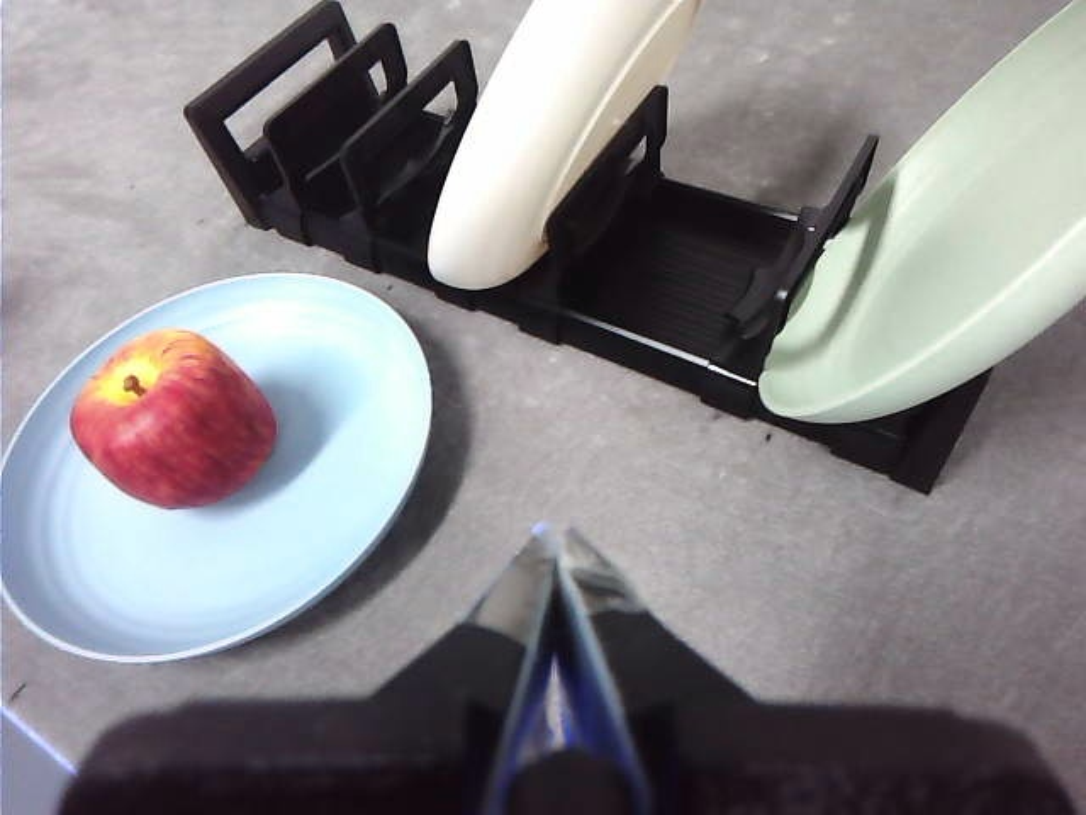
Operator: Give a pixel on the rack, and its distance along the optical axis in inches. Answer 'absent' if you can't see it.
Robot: (662, 281), 15.4 in
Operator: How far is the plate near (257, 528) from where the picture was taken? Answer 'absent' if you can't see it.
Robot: 13.2 in.
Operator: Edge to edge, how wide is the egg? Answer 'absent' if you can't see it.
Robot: absent
